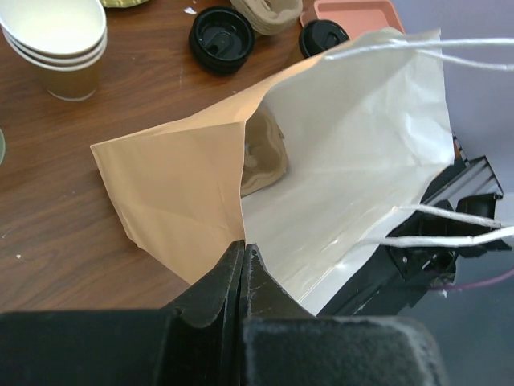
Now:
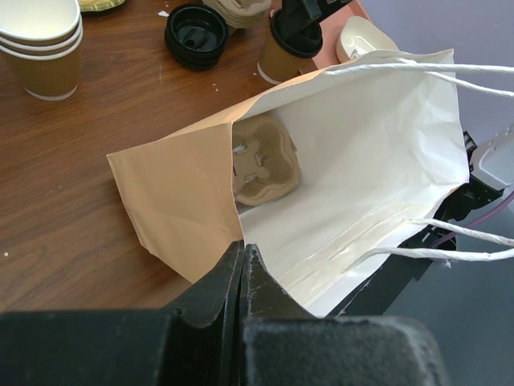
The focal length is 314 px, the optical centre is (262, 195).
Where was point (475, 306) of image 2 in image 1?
[465, 337]
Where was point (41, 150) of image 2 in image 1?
[57, 153]
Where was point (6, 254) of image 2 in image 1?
[18, 256]
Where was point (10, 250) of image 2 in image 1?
[22, 252]
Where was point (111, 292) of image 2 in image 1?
[115, 299]
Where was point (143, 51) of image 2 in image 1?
[165, 51]
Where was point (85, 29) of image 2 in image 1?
[109, 24]
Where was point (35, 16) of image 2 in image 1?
[61, 28]
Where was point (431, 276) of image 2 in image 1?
[426, 304]
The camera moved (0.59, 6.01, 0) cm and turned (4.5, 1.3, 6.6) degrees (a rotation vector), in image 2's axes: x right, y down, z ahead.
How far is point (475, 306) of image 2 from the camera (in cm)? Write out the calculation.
Same point in image 1: (465, 337)
Lens distortion: small
Without the rotation = (465, 337) rotated by (-4.5, -1.3, -6.6) degrees = (479, 340)
Disparity in y = 340 − 306 = 34 px
Pixels from centre = 340 − 195 = 145 px
Depth = (focal length × move down − pixels from centre × move ahead) / disparity = (314 × 6.01 − 145 × 0) / 34 = (1887.14 − 0) / 34 = 1887.14 / 34 = 55.5 cm
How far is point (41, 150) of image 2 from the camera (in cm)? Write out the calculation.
Same point in image 1: (57, 153)
Lens distortion: small
Without the rotation = (57, 153) rotated by (-4.5, -1.3, -6.6) degrees = (46, 202)
Disparity in y = 202 − 150 = 52 px
Pixels from centre = 202 − 195 = 7 px
Depth = (focal length × move down − pixels from centre × move ahead) / disparity = (314 × 6.01 − 7 × 0) / 52 = (1887.14 − 0) / 52 = 1887.14 / 52 = 36.3 cm
